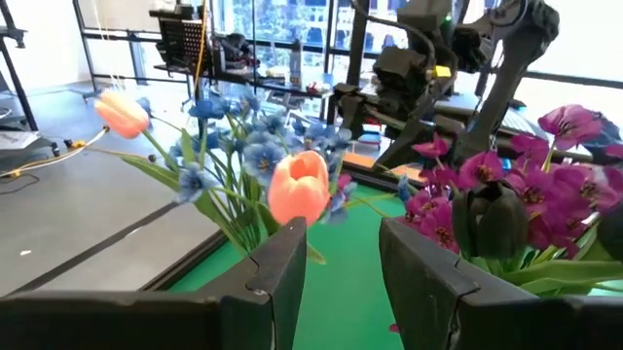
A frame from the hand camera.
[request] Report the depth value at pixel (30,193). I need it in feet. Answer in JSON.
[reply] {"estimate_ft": 7}
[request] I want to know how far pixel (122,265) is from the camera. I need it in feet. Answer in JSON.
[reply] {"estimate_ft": 5}
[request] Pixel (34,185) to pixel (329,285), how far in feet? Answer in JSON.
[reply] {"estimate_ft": 9}
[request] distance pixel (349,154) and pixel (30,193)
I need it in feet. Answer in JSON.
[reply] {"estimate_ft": 8}
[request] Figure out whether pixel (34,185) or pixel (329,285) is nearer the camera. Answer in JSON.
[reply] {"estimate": "pixel (329,285)"}
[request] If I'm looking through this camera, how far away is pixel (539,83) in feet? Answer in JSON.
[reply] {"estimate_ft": 9}
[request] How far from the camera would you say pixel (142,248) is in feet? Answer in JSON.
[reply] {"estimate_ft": 6}
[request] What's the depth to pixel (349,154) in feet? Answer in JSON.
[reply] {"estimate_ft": 3}
